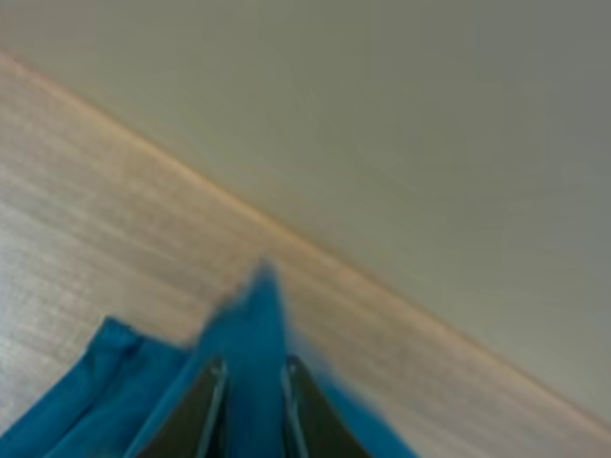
relative position of the cloth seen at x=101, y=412 wrt fingertips in gripper coords
Left by 3.4 in, down by 4.6 in, forward by 3.4 in.
